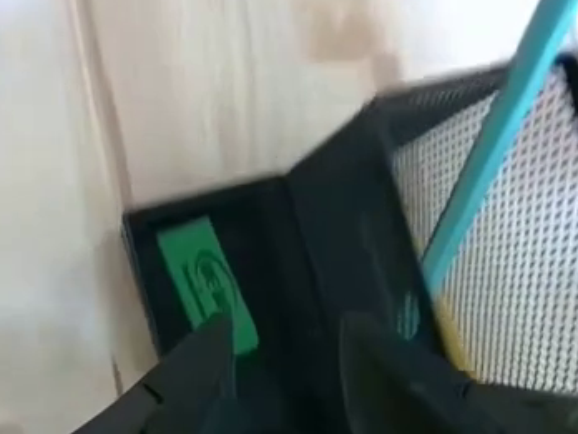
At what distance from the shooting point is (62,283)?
0.581 ft

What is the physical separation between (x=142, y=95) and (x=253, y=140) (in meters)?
0.043

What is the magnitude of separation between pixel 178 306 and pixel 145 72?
0.280ft

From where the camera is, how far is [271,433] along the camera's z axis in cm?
18.6

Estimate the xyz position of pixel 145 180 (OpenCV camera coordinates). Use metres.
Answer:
(-0.051, -0.013, 0.190)

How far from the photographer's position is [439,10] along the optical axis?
0.235 metres

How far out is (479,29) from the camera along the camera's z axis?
0.239 m

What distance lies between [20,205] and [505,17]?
0.696 ft

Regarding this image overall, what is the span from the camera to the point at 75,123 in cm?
18.5

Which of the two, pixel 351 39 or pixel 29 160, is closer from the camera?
pixel 29 160

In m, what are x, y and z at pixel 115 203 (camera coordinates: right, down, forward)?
(-0.061, -0.005, 0.186)

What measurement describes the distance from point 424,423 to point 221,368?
2.9 cm

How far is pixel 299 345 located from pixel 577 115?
11.1cm

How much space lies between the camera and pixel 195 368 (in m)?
0.075

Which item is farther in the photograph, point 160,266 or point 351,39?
point 351,39

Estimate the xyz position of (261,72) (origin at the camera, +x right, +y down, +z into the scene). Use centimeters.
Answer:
(-1.1, -5.5, 20.8)

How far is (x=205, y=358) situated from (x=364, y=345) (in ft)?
0.089

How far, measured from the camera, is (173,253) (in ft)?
0.599

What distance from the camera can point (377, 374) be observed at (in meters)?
0.085

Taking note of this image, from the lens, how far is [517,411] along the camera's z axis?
68 millimetres
